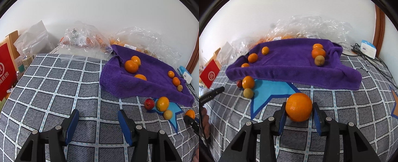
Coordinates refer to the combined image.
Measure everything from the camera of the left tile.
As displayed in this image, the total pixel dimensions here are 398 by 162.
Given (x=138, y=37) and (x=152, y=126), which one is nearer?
(x=152, y=126)

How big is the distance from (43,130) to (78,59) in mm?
193

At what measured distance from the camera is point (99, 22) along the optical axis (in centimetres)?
37.4

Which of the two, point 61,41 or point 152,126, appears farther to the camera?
point 61,41

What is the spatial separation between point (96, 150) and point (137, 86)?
0.13m

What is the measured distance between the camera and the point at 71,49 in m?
0.24

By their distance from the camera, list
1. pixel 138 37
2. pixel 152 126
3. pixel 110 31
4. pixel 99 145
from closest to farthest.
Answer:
pixel 99 145 → pixel 152 126 → pixel 138 37 → pixel 110 31

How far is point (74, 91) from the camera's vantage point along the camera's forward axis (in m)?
0.15

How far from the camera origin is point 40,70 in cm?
17.9

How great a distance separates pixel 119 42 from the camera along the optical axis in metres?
0.36

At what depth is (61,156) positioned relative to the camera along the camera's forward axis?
0.113 feet

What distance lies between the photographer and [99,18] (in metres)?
0.36

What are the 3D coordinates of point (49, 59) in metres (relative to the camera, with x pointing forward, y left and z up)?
(0.206, 0.145, 0.067)

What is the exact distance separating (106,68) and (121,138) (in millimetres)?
118

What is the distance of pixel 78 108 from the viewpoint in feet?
0.42

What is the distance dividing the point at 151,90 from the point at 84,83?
14.6 cm

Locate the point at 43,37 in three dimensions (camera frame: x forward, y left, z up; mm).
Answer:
(312, 281, 228)
